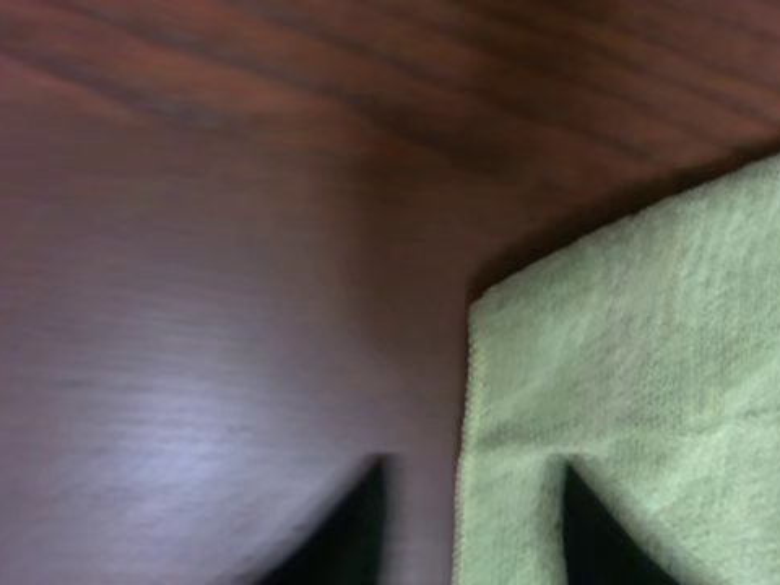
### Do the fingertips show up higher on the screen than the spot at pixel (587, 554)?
Yes.

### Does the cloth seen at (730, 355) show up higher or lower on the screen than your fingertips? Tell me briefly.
The cloth seen at (730, 355) is higher in the image.

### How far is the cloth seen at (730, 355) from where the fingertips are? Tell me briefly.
Distance is 14.1 cm.

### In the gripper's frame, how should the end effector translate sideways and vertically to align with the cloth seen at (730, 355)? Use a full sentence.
Move the gripper 9.8 cm to the right and 3.4 cm down.

